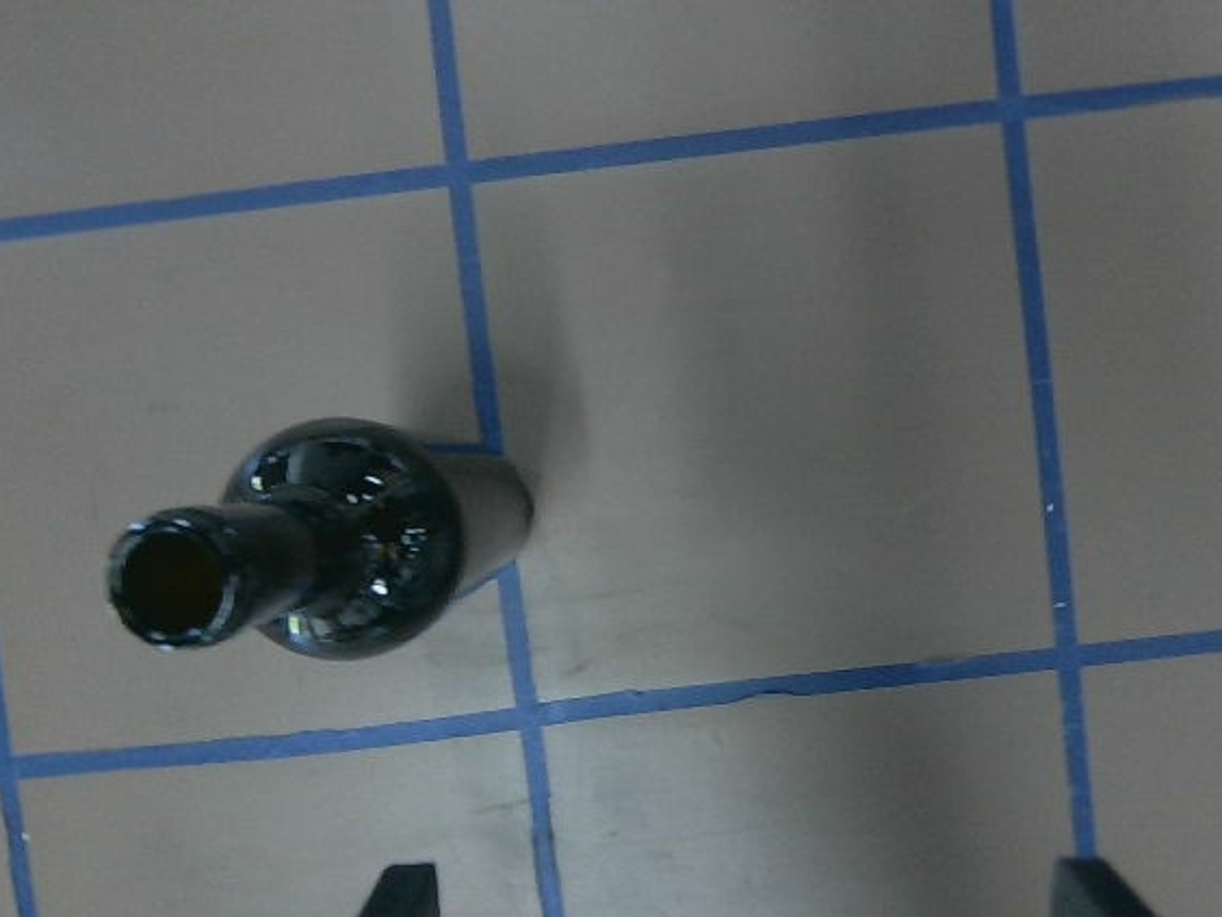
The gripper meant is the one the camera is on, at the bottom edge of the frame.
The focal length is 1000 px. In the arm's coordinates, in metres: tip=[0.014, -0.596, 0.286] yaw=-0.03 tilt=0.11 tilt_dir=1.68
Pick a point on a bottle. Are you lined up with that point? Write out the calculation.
Bottle: at (343, 536)
Spot straight below the gripper: (704, 649)
Offset right in the picture ≈ -0.094 m
Offset up in the picture ≈ 0.056 m
Picture right, in the arm's axes = (cos(yaw), sin(yaw)) = (cos(-0.03), sin(-0.03)) = (1.000, -0.030)
Picture up, in the arm's axes = (-sin(yaw), cos(yaw)) = (0.030, 1.000)
Move = offset right × picture right + offset up × picture up = -0.094 × (1.000, -0.030) + 0.056 × (0.030, 1.000) = (-0.092, 0.059) m
New position = tip + move = (0.014, -0.596) + (-0.092, 0.059) = (-0.078, -0.537) m
Length of the move = √((-0.092)² + 0.059²) = 0.109 m
Lined up (within 0.02 m)? 0.109 ≥ 0.02, so no
